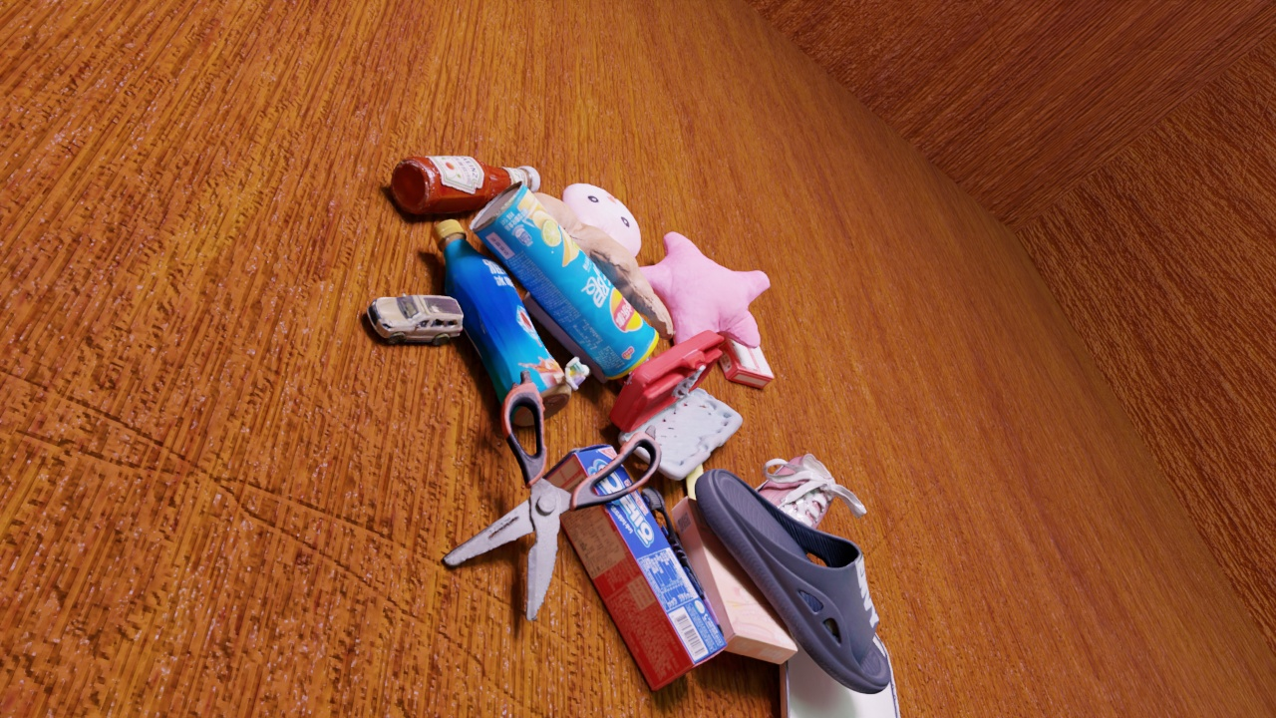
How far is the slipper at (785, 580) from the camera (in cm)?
85.8
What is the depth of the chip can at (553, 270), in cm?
91.1
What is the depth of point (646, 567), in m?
0.76
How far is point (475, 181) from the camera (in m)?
0.97
